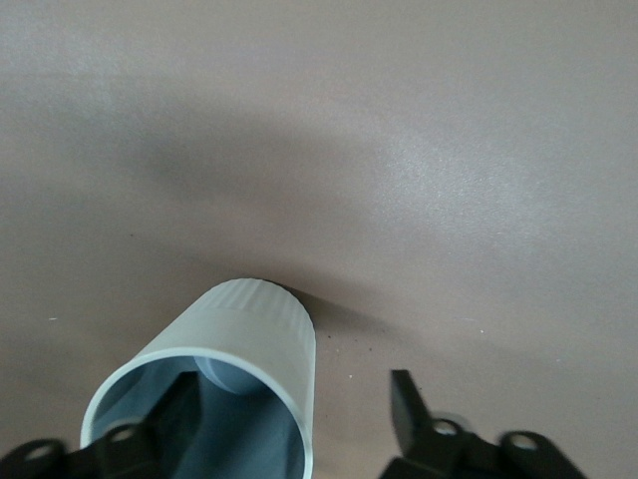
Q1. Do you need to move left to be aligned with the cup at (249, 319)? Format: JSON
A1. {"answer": true}

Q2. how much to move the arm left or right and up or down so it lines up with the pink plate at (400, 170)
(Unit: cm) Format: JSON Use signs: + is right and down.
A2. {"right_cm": null, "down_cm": null}

